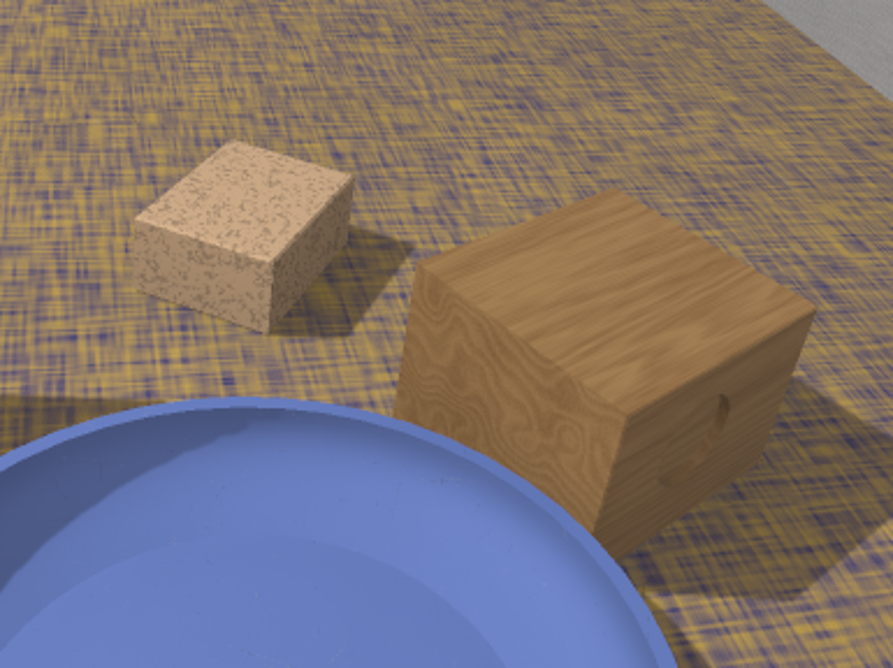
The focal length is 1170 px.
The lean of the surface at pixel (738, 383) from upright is 1°.
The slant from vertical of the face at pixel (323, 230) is 1°.
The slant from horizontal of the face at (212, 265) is 90°.
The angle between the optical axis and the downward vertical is 54°.
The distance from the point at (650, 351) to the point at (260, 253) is 12.2 cm.
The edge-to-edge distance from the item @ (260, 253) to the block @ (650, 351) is 5.2 cm.
